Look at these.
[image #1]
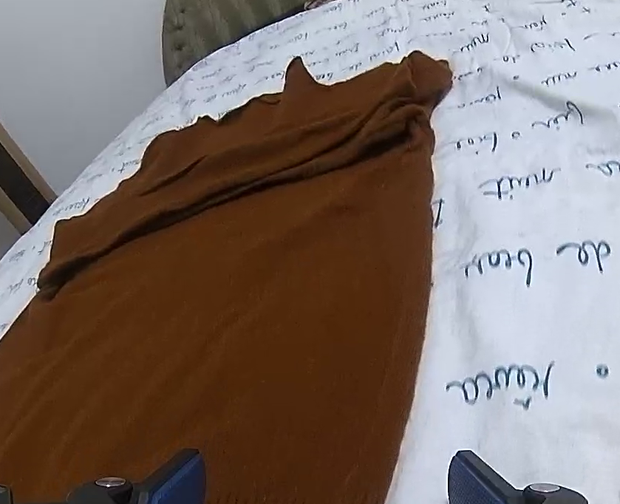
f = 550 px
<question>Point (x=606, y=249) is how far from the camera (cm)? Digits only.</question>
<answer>22.4</answer>
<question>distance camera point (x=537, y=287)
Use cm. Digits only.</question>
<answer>22.6</answer>
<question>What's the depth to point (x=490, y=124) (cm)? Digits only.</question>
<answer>35.8</answer>
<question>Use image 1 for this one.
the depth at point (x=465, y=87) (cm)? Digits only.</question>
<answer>42.2</answer>
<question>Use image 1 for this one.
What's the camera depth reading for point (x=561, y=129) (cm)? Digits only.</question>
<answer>31.1</answer>
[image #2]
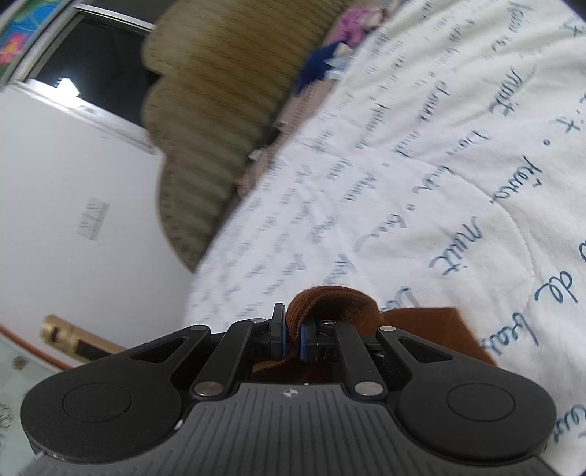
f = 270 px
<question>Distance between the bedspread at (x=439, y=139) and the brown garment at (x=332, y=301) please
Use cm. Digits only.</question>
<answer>18.0</answer>
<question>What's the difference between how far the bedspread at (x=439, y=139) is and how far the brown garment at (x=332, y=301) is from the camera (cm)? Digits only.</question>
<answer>7.9</answer>
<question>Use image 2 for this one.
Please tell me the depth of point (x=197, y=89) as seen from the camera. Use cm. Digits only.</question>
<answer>104.7</answer>
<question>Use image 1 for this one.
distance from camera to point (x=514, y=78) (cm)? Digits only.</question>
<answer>38.7</answer>
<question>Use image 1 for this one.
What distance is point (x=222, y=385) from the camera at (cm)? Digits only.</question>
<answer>27.2</answer>
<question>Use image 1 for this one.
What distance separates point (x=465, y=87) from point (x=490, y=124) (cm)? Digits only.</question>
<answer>7.8</answer>
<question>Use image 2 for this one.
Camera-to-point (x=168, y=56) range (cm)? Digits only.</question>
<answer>97.3</answer>
